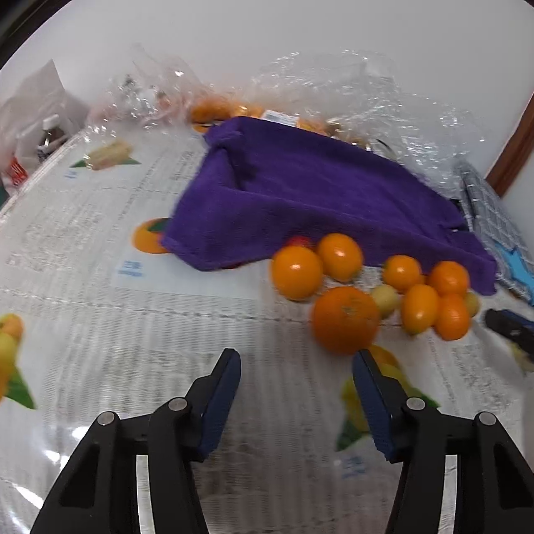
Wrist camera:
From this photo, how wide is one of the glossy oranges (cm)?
To fit around one of the glossy oranges, the fingers should spread 3.3 cm.
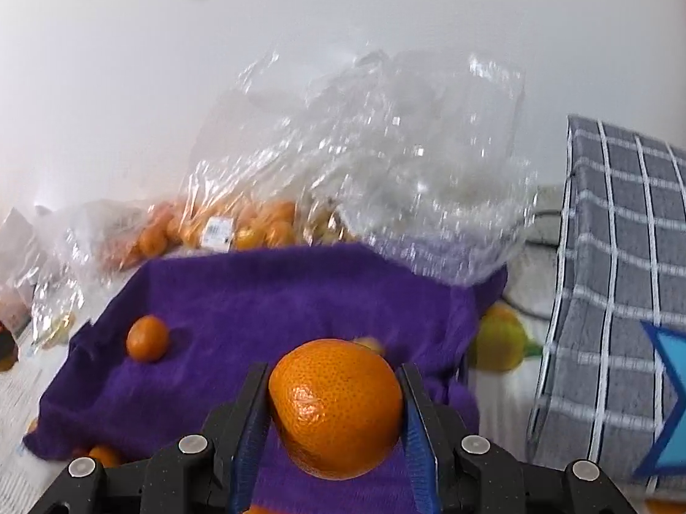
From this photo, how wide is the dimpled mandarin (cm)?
To fit around the dimpled mandarin, the fingers should spread 3.5 cm.
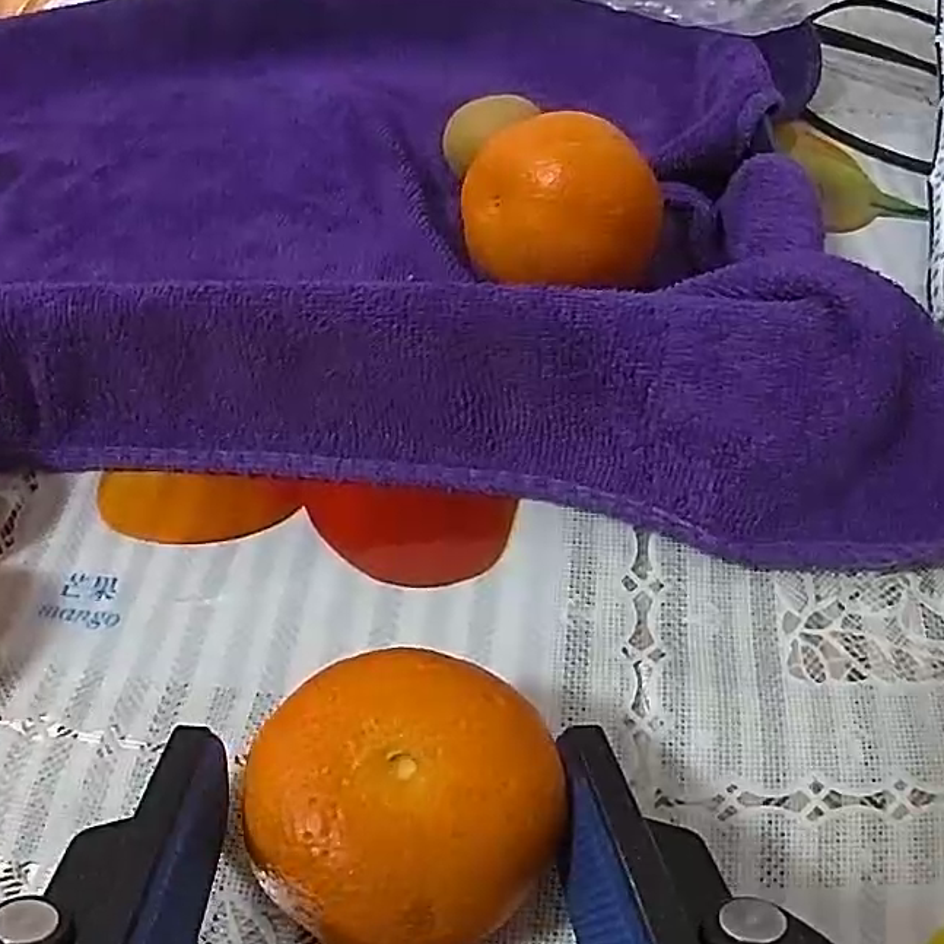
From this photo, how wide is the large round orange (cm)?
To fit around the large round orange, the fingers should spread 3.8 cm.
